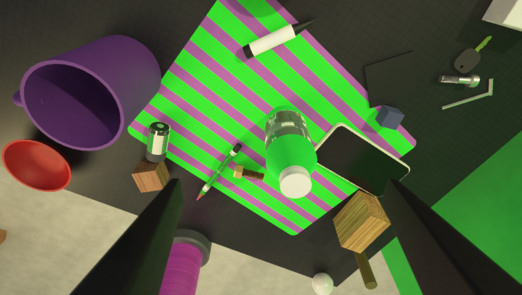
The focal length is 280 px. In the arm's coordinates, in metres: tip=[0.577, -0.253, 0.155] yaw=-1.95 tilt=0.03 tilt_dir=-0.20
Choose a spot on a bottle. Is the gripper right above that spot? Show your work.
Bottle: pixel (289, 150)
Going straight down, the gripper lands at: (266, 44)
Error right in the image ~ 0.024 m
Error up in the image ~ -0.084 m
Image right, in the arm's axes = (cos(yaw), sin(yaw)) = (cos(-1.95), sin(-1.95)) = (-0.370, -0.929)
Image up, in the arm's axes = (-sin(yaw), cos(yaw)) = (0.929, -0.370)
Move = error right * image right + error up * image up = 0.024 * (-0.370, -0.929) + (-0.084) * (0.929, -0.370) = (-0.087, 0.009) m
Goal = tip + move = (0.577, -0.253) + (-0.087, 0.009) = (0.490, -0.244) m
Distance to move = sqrt((-0.087)**2 + 0.009**2) = 0.087 m
Lined up (within 0.02 m)? 0.087 >= 0.02, so no
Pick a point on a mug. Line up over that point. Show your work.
Mug: pixel (84, 98)
Going straight down, the gripper lands at: (266, 44)
Error right in the image ~ -0.205 m
Error up in the image ~ -0.056 m
Image right, in the arm's axes = (cos(yaw), sin(yaw)) = (cos(-1.95), sin(-1.95)) = (-0.370, -0.929)
Image up, in the arm's axes = (-sin(yaw), cos(yaw)) = (0.929, -0.370)
Move = error right * image right + error up * image up = -0.205 * (-0.370, -0.929) + (-0.056) * (0.929, -0.370) = (0.024, 0.211) m
Goal = tip + move = (0.577, -0.253) + (0.024, 0.211) = (0.601, -0.042) m
Distance to move = sqrt(0.024**2 + 0.211**2) = 0.212 m
Lined up to begin with (within 0.02 m)? 0.212 >= 0.02, so no
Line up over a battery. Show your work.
Battery: pixel (157, 141)
Going straight down, the gripper lands at: (266, 44)
Error right in the image ~ -0.137 m
Error up in the image ~ -0.120 m
Image right, in the arm's axes = (cos(yaw), sin(yaw)) = (cos(-1.95), sin(-1.95)) = (-0.370, -0.929)
Image up, in the arm's axes = (-sin(yaw), cos(yaw)) = (0.929, -0.370)
Move = error right * image right + error up * image up = -0.137 * (-0.370, -0.929) + (-0.120) * (0.929, -0.370) = (-0.061, 0.172) m
Goal = tip + move = (0.577, -0.253) + (-0.061, 0.172) = (0.516, -0.081) m
Distance to move = sqrt((-0.061)**2 + 0.172**2) = 0.182 m
Lined up to begin with (within 0.02 m)? 0.182 >= 0.02, so no
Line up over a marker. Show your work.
Marker: pixel (275, 38)
Going straight down, the gripper lands at: (266, 44)
Error right in the image ~ 0.010 m
Error up in the image ~ 0.006 m
Image right, in the arm's axes = (cos(yaw), sin(yaw)) = (cos(-1.95), sin(-1.95)) = (-0.370, -0.929)
Image up, in the arm's axes = (-sin(yaw), cos(yaw)) = (0.929, -0.370)
Move = error right * image right + error up * image up = 0.010 * (-0.370, -0.929) + 0.006 * (0.929, -0.370) = (0.002, -0.012) m
Goal = tip + move = (0.577, -0.253) + (0.002, -0.012) = (0.579, -0.265) m
Distance to move = sqrt(0.002**2 + (-0.012)**2) = 0.012 m
Lined up to begin with (within 0.02 m)? 0.012 < 0.02, so yes
